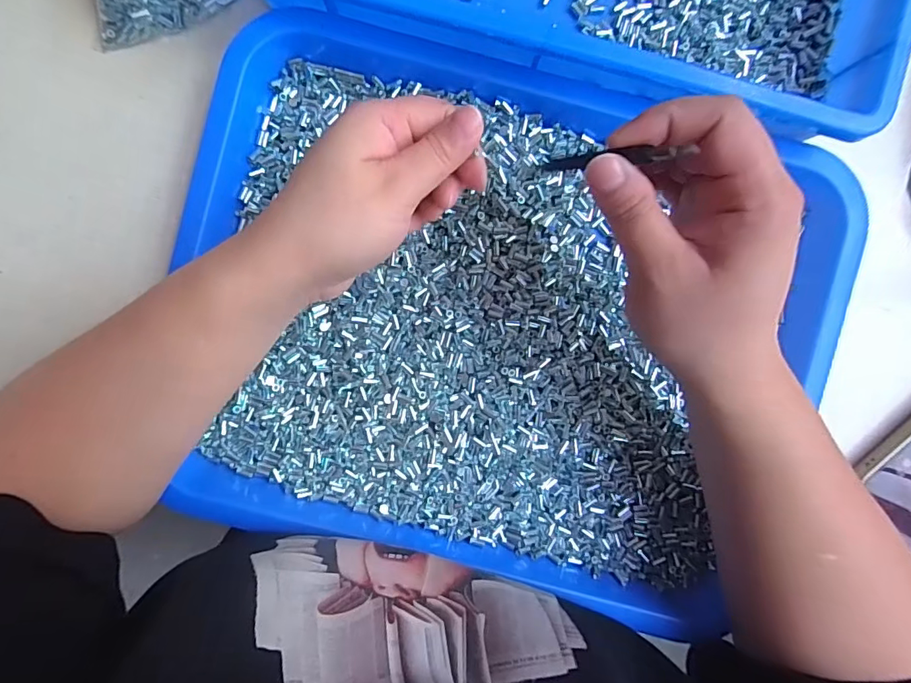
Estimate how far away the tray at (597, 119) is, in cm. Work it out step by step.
Edge pixels: (178, 220), (825, 390)
True size ~ 38.9 cm
Size in the image = sqrt((825 - 178)**2 + (390 - 220)**2) = 669 px
Focal length ~ 480 px
Distance = focal length * true size / size in the image = 480 * 38.9 / 669 = 27.9 cm
